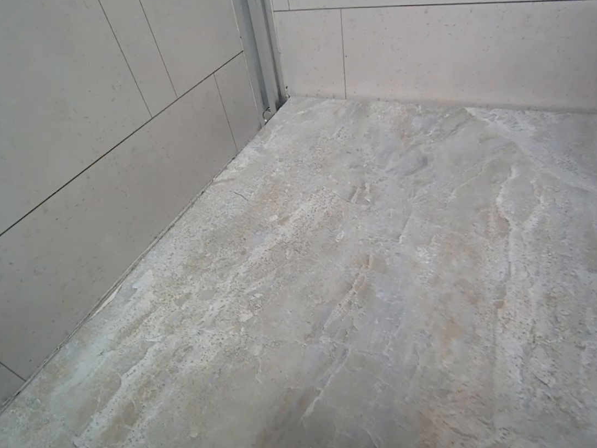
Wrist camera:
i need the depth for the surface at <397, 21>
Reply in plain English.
Approximately 415 mm.
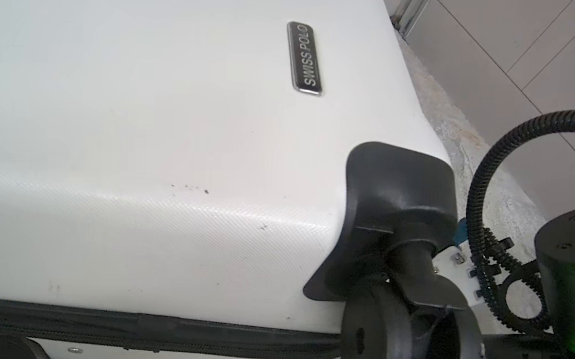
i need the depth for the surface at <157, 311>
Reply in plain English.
Approximately 161 mm.
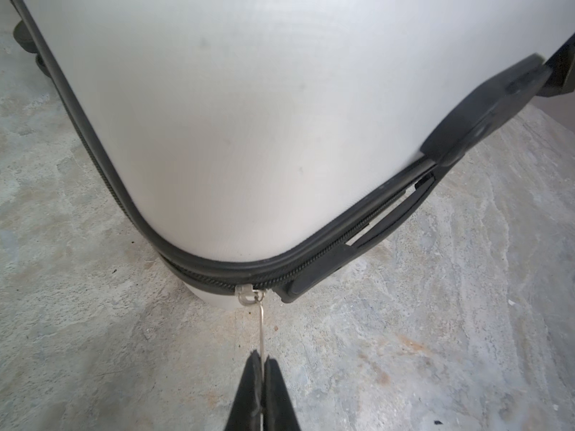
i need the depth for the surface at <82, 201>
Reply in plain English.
Approximately 212 mm.
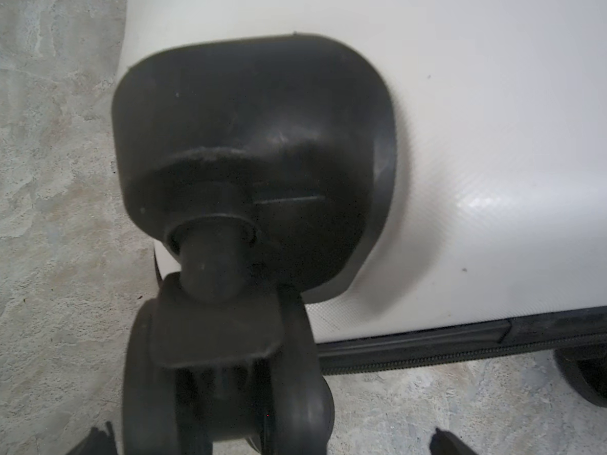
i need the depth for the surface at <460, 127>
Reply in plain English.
Approximately 93 mm.
